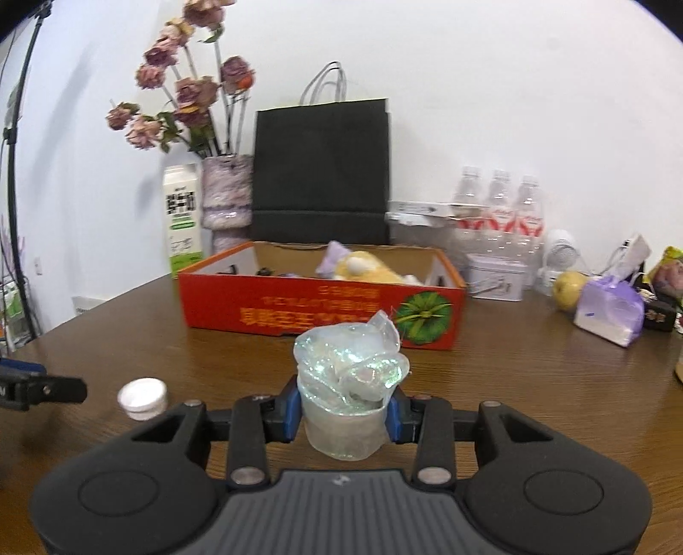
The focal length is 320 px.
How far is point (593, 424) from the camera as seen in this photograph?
197 millimetres

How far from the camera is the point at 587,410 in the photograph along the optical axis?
21.6 centimetres

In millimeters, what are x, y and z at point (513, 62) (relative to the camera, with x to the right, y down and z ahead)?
(362, -520, 444)

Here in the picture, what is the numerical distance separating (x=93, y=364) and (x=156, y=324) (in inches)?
4.70

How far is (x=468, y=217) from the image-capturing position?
0.485 m

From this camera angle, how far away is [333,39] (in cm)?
51.2

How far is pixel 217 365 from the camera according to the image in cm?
29.7

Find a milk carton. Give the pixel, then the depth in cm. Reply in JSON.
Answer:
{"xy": [183, 218], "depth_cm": 56.5}

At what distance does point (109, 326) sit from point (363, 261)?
373 mm

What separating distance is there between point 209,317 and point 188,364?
83mm

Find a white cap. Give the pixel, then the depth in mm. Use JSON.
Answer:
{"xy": [143, 399], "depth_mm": 208}

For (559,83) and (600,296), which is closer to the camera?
(600,296)

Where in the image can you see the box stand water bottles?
(499, 201)

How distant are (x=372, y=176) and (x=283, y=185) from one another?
0.541ft

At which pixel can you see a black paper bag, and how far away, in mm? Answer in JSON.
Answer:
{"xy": [320, 171], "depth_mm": 521}

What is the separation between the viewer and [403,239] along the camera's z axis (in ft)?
1.812

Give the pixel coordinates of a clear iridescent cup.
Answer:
(348, 384)

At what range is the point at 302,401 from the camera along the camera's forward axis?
11.6 centimetres

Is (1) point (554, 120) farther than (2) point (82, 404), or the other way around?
(1) point (554, 120)

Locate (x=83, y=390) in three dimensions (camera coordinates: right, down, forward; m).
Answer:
(-0.188, 0.060, 0.167)

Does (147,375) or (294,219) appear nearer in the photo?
(147,375)

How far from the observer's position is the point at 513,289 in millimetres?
488

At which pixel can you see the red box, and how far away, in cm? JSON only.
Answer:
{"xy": [320, 310], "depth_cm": 33.5}
